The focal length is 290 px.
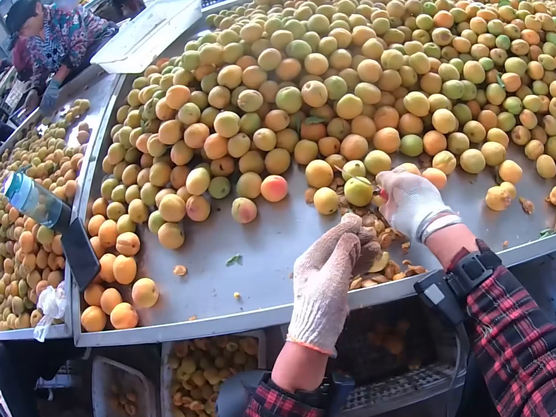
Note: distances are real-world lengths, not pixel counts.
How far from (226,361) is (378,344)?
0.436 m

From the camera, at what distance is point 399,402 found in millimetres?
422

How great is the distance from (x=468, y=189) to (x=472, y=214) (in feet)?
0.162

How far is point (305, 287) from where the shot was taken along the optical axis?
0.944 feet

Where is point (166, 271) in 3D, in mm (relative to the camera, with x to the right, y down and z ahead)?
(-218, 113, 525)

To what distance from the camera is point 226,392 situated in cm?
34.9

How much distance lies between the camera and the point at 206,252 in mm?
527

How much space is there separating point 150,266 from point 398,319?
25.56 inches

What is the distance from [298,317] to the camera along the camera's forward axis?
28.4cm

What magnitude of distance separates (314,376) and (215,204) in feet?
1.231

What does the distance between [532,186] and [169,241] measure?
0.722 meters

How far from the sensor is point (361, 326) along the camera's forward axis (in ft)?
2.400

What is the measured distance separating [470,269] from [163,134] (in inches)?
22.25

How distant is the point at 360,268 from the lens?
351mm

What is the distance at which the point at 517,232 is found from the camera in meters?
0.395

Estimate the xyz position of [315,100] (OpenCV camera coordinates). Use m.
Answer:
(0.060, -0.195, 0.503)

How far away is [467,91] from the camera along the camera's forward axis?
0.476 meters

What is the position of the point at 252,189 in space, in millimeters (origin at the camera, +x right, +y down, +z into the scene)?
(-44, -33, 508)
